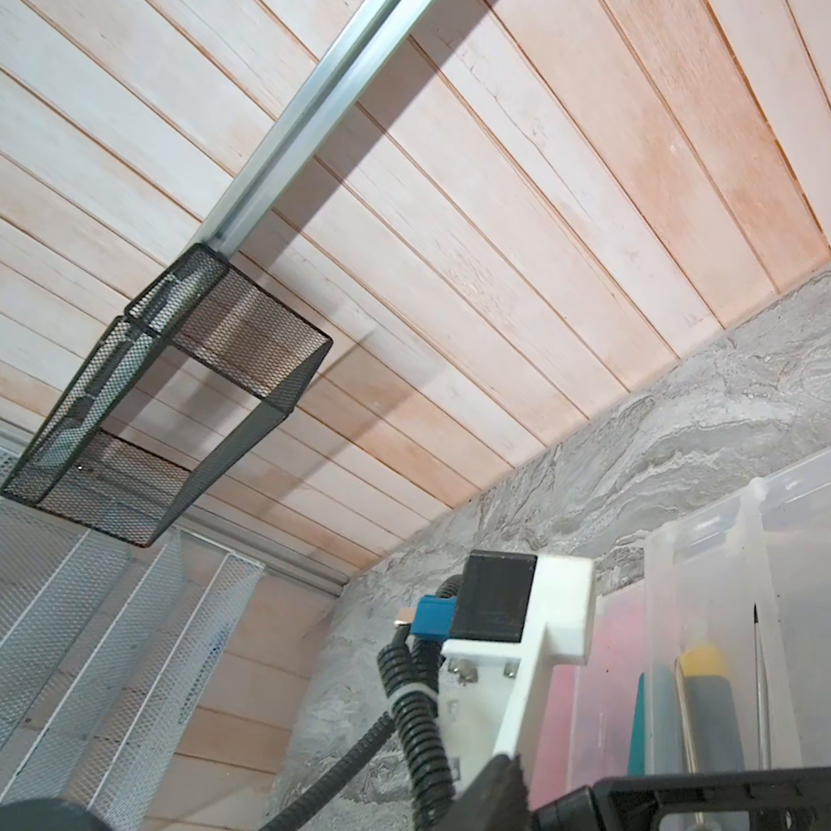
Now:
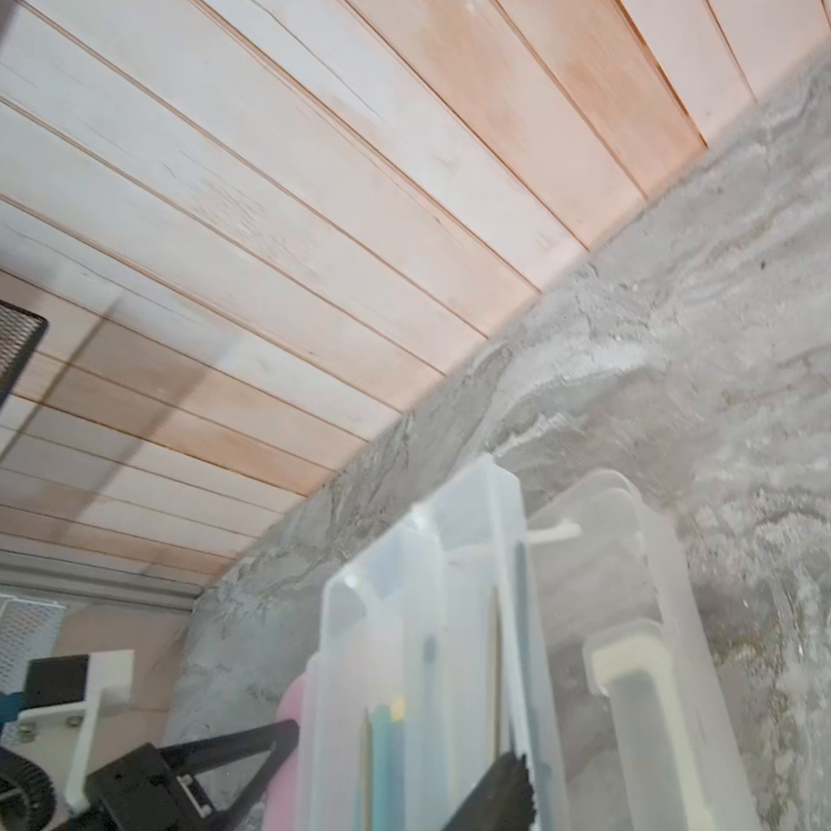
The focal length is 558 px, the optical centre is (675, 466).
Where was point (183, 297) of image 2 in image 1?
[416, 334]
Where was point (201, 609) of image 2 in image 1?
[349, 593]
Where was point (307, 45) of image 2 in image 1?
[555, 167]
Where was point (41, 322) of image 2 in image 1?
[327, 339]
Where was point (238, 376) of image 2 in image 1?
[433, 400]
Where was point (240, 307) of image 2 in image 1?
[453, 346]
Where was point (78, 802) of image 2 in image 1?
moved
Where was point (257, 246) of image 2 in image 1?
[479, 302]
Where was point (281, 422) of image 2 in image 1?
[454, 442]
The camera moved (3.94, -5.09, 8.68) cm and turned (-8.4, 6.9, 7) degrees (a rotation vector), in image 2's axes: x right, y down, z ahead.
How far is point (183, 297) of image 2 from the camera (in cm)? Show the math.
Same point in image 1: (416, 334)
Lens distortion: small, but non-square pixels can throw off triangulation
Depth ≈ 49.0 cm
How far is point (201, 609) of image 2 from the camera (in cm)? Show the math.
Same point in image 1: (349, 593)
Lens distortion: small, but non-square pixels can throw off triangulation
Depth ≈ 74.3 cm
